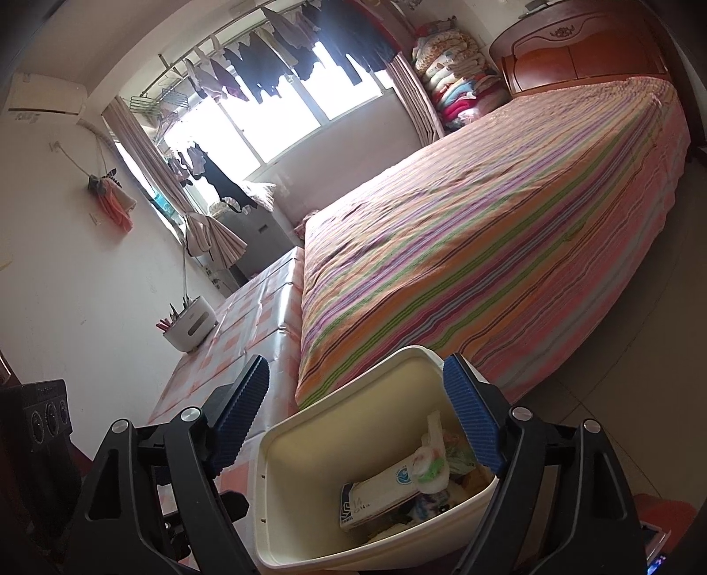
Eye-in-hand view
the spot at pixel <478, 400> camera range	8 centimetres
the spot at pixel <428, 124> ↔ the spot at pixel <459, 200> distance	244 centimetres
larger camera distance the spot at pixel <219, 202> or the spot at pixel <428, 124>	the spot at pixel <428, 124>
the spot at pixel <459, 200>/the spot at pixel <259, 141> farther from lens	the spot at pixel <259, 141>
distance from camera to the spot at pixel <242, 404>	8 centimetres
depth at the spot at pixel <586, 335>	41 centimetres
